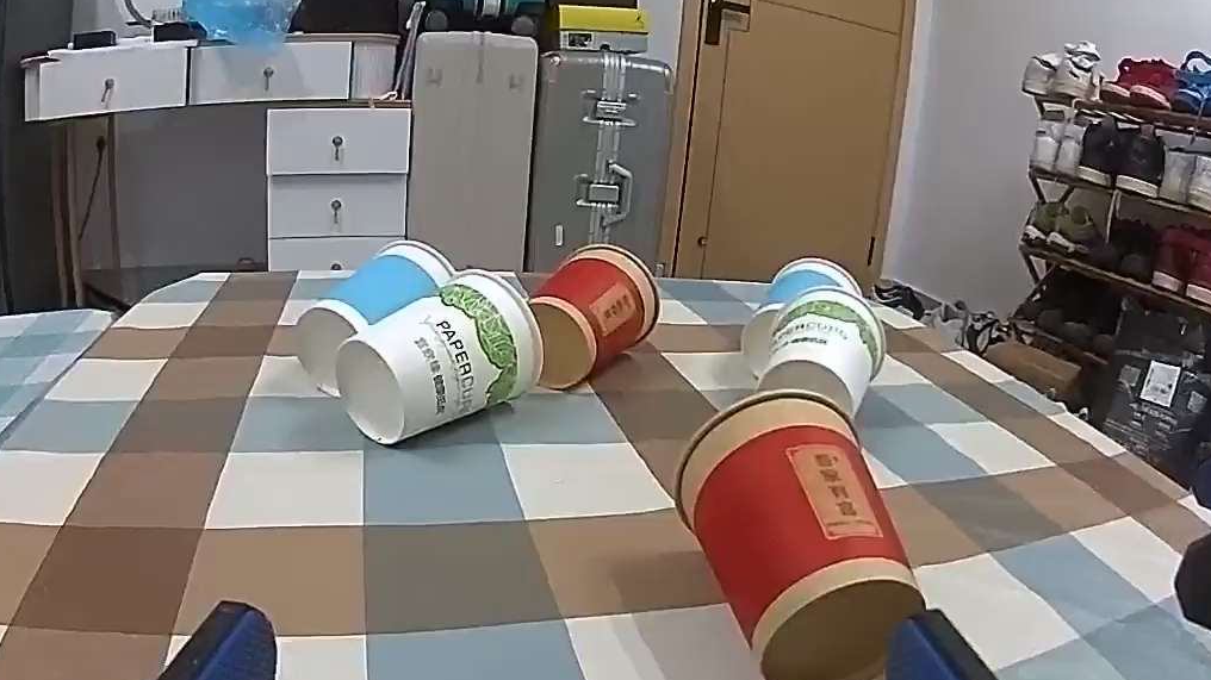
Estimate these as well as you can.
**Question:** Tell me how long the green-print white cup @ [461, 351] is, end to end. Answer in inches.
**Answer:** 4.0 in

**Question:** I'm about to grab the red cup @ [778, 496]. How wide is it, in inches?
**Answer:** 2.2 in

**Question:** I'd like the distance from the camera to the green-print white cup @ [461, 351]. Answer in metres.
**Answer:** 0.339 m

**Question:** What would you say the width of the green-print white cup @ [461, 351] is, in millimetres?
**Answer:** 59 mm

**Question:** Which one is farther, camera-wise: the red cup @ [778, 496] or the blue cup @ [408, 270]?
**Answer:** the blue cup

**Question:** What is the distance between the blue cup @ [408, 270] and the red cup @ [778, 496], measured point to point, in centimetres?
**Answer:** 26.6 cm

